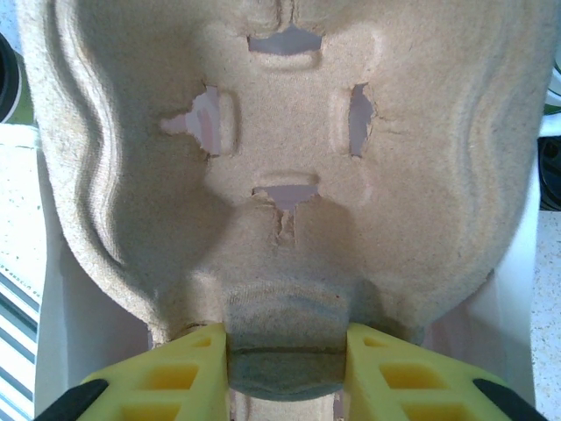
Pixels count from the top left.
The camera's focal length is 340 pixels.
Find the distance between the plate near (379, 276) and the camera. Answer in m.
plate not found
